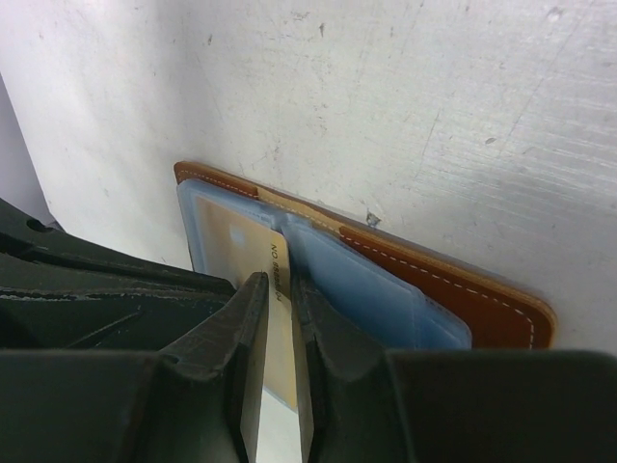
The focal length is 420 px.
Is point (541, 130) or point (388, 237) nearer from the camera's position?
point (541, 130)

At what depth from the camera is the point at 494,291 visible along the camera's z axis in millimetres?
96

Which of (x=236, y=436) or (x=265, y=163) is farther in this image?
(x=265, y=163)

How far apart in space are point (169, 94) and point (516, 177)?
149 mm

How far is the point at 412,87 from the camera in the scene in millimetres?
95

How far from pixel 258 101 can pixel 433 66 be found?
0.211 ft

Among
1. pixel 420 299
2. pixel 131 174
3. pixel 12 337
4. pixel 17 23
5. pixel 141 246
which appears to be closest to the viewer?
pixel 420 299

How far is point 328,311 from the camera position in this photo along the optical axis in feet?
0.346

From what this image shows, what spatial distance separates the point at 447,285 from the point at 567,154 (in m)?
0.040

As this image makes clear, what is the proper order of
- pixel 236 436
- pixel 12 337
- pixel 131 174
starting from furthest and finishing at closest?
pixel 131 174
pixel 12 337
pixel 236 436

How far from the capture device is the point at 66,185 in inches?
16.48

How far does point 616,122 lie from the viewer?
71 mm

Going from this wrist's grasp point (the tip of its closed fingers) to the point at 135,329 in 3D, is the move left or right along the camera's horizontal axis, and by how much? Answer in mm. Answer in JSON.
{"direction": "left", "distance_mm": 55}

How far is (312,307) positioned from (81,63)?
0.234 metres

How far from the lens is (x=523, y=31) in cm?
7.5

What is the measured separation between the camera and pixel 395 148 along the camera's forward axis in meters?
0.105

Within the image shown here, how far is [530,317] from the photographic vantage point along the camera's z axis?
0.092 metres

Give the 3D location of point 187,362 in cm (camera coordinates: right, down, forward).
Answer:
(-2.1, 2.3, 7.2)

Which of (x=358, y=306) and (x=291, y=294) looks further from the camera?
(x=291, y=294)

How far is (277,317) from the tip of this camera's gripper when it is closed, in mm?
19

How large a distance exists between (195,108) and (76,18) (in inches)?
4.94

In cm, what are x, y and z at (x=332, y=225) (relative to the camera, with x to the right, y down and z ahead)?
(0.7, -0.2, 12.9)

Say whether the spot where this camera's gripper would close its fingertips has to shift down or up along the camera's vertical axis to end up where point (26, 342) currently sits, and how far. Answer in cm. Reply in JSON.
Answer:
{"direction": "down", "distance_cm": 2.1}

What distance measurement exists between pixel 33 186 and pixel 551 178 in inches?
25.82

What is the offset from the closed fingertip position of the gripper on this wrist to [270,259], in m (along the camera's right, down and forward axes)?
(-0.003, -0.008, 0.001)

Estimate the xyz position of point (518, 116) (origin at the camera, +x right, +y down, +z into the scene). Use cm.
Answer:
(4.0, -2.2, 8.1)

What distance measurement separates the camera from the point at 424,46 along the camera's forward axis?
0.090 meters
